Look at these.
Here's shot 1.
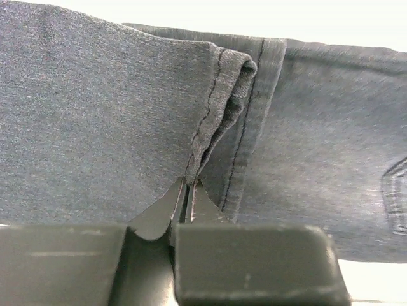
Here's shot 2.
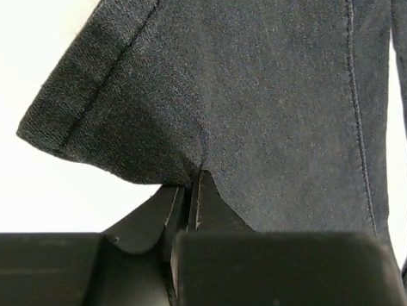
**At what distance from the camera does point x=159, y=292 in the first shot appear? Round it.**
Approx. 0.07 meters.

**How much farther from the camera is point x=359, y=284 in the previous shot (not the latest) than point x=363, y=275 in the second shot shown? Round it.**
0.27 meters.

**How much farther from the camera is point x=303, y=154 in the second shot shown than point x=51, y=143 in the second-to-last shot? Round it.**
0.04 meters.

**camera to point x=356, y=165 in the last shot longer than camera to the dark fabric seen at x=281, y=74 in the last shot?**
Yes.

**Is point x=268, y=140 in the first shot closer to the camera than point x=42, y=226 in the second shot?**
Yes.

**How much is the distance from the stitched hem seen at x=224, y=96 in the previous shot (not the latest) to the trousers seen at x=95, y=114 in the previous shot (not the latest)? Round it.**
Approx. 0.10 meters.

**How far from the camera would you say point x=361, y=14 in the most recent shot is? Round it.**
Approx. 0.20 meters.

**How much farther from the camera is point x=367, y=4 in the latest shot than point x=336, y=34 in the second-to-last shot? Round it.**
0.03 meters.

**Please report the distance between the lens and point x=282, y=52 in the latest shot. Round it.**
Approx. 0.19 meters.

